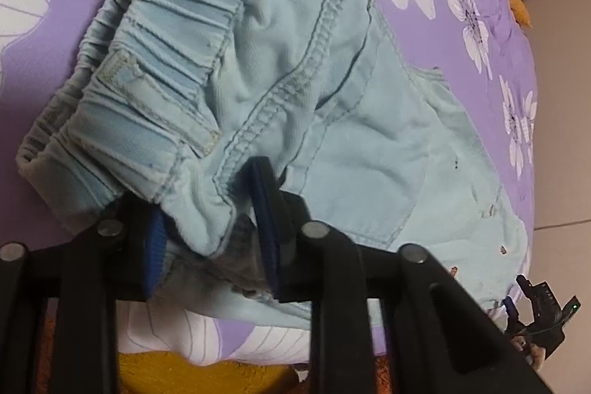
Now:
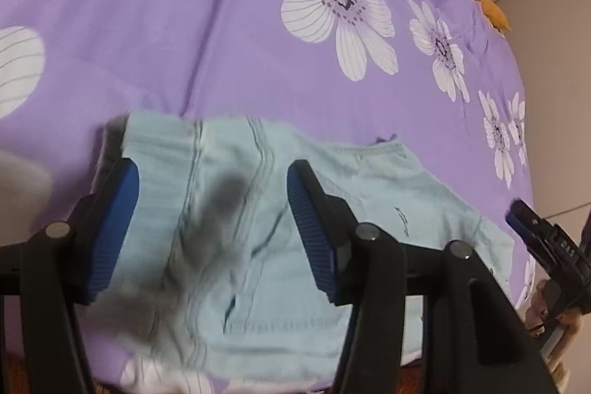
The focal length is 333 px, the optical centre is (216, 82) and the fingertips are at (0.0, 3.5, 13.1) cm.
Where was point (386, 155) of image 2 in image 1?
[429, 81]
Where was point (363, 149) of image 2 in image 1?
[411, 67]
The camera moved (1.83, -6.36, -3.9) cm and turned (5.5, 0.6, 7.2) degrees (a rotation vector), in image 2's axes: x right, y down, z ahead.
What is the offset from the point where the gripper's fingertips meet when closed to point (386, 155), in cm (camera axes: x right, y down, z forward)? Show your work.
Same point in image 1: (429, 81)
Lens distortion: too large to triangulate
Depth by eye: about 26.1 cm
Right of the camera: about 15.0 cm
Down from the camera: about 6.5 cm
From the fingertips = (right, down, depth) - fingertips = (15.0, 6.5, 26.1) - (0.0, 3.5, 13.1) = (15.0, 3.0, 13.0) cm
Between the fingers? no
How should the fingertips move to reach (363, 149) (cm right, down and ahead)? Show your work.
Same point in image 1: (411, 67)
Lens distortion: too large to triangulate
Depth by eye: about 25.2 cm
Right of the camera: about 12.2 cm
Down from the camera: about 5.5 cm
From the fingertips = (right, down, depth) - fingertips = (12.2, 5.5, 25.2) - (0.0, 3.5, 13.1) = (12.2, 2.0, 12.1) cm
Between the fingers? no
